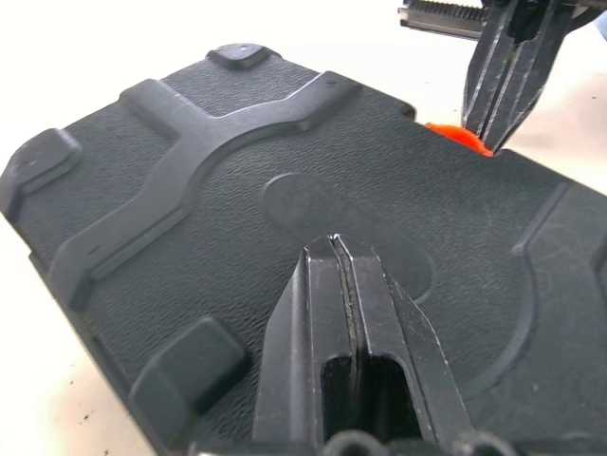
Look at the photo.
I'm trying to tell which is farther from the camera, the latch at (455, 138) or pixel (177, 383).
latch at (455, 138)
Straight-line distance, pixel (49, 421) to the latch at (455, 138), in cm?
18.1
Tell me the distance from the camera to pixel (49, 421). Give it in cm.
13.1
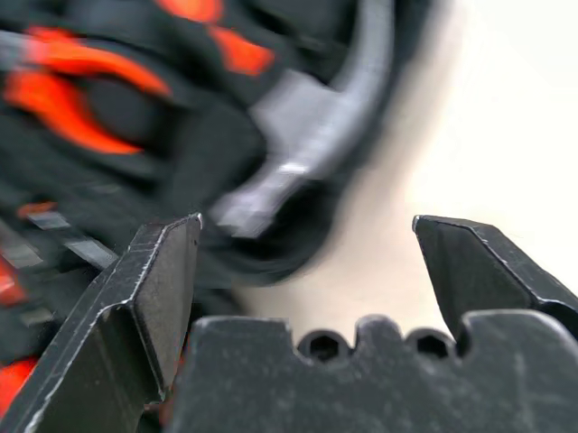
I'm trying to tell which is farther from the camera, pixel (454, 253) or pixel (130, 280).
pixel (454, 253)
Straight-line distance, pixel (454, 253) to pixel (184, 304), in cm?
6.6
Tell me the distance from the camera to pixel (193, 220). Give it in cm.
10.0
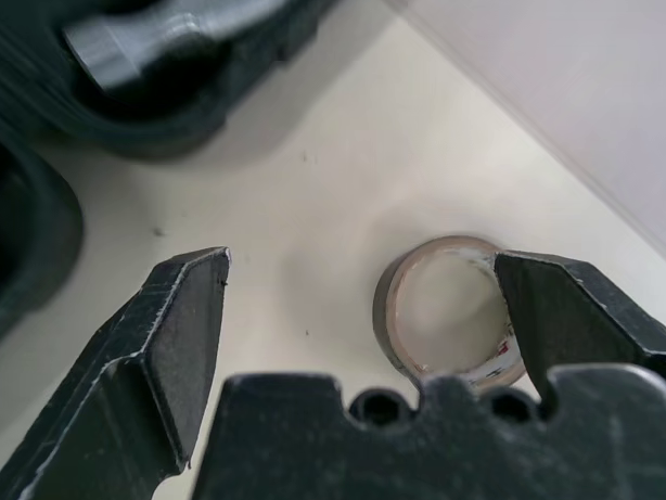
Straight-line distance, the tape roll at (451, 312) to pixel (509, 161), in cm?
6.6
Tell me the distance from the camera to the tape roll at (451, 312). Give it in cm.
14.1
